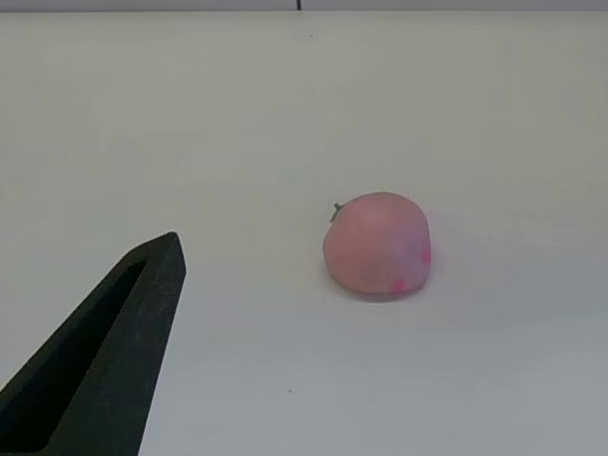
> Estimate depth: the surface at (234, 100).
0.557m
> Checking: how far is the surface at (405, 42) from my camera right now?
0.620m
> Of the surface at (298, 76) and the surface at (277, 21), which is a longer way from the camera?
The surface at (277, 21)
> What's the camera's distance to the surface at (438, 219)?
0.415m
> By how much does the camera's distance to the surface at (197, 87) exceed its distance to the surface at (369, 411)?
0.271m
